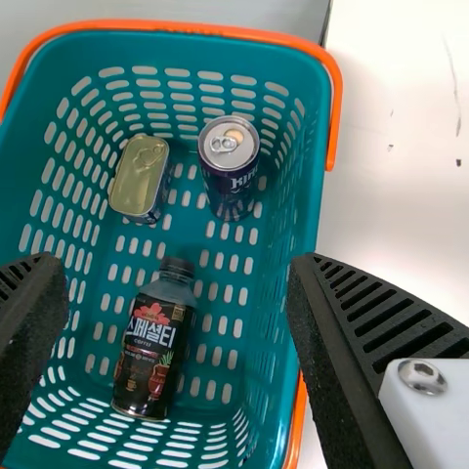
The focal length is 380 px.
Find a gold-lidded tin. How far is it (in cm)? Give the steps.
Position in the image: (139, 192)
Edges: (131, 218), (155, 137)
Size in pixels = sqrt((155 - 131)**2 + (218 - 137)**2) = 84 px
Actual size ~ 10.6 cm
Distance from the camera = focal length * actual size / size in pixels = 380 * 10.6 / 84 = 48.0 cm
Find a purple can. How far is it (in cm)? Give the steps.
Position in the image: (228, 144)
Edges: (201, 168), (256, 168)
Size in pixels = 256 - 201 = 55 px
Actual size ~ 4.9 cm
Distance from the camera = focal length * actual size / size in pixels = 380 * 4.9 / 55 = 33.9 cm
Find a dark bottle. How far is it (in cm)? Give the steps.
Position in the image: (162, 312)
Edges: (135, 415), (177, 258)
Size in pixels = sqrt((177 - 135)**2 + (415 - 258)**2) = 163 px
Actual size ~ 16.2 cm
Distance from the camera = focal length * actual size / size in pixels = 380 * 16.2 / 163 = 37.8 cm
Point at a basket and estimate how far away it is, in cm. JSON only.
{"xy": [104, 82], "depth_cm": 40.2}
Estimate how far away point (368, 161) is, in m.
0.337
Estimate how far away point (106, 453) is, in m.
0.307
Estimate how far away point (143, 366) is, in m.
0.377
